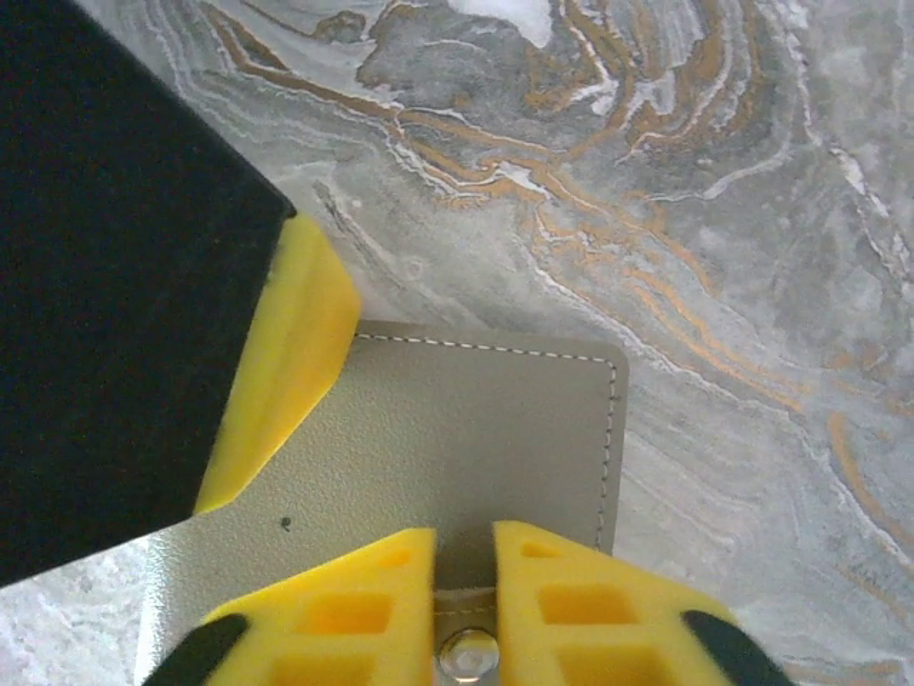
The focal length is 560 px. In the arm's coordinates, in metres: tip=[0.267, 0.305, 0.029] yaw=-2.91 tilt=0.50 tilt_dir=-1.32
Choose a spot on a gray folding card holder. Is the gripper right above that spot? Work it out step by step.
Gray folding card holder: pixel (452, 432)
Going straight down, the gripper lands at: (465, 548)
Gap right in the image ≈ -0.001 m
Gap up in the image ≈ 0.020 m
Image right, in the arm's axes = (cos(yaw), sin(yaw)) = (cos(-2.91), sin(-2.91)) = (-0.973, -0.230)
Image up, in the arm's axes = (-sin(yaw), cos(yaw)) = (0.230, -0.973)
Move = gap right × image right + gap up × image up = -0.001 × (-0.973, -0.230) + 0.020 × (0.230, -0.973) = (0.006, -0.019) m
New position = tip + move = (0.267, 0.305) + (0.006, -0.019) = (0.273, 0.286) m
Length of the move = √(0.006² + (-0.019)²) = 0.01992 m
Lined up (within 0.02 m)? 0.01992 < 0.02, so yes
